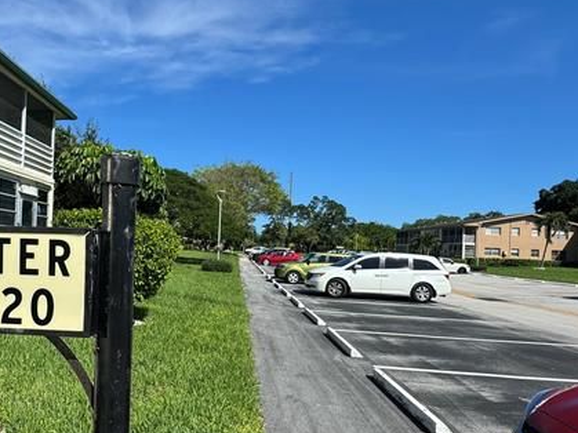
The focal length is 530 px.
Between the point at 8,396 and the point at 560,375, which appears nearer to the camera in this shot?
the point at 8,396

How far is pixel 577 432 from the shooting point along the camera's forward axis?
10.0 ft

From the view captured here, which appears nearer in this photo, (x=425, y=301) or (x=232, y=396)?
(x=232, y=396)

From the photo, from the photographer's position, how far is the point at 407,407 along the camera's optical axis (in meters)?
5.75

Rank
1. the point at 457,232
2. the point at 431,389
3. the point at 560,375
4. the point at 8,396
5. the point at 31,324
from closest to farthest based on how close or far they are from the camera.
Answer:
1. the point at 31,324
2. the point at 8,396
3. the point at 431,389
4. the point at 560,375
5. the point at 457,232

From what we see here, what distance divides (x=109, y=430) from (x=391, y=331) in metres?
10.6

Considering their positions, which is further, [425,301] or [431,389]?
[425,301]

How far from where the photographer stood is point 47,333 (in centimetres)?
153

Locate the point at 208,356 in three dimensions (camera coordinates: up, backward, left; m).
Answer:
(-1.92, -7.13, 1.12)

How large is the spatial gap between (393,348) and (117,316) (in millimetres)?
8622

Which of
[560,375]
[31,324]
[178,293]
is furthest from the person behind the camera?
[178,293]

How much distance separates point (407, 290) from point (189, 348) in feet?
42.5

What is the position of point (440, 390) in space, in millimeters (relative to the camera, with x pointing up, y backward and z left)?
(-2170, -6841, -1821)

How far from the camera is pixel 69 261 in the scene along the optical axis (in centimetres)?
155

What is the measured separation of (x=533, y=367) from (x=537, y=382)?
1.28 meters

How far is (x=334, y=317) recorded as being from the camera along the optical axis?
13.5m

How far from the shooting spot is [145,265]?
29.9 feet

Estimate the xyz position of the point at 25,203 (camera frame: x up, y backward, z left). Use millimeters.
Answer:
(387, -14848, 7802)

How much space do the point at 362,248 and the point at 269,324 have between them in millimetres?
70172

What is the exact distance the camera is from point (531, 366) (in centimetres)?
905

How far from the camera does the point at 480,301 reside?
21.8m

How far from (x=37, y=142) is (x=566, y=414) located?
51.7 ft

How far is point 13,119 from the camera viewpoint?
15.8 meters
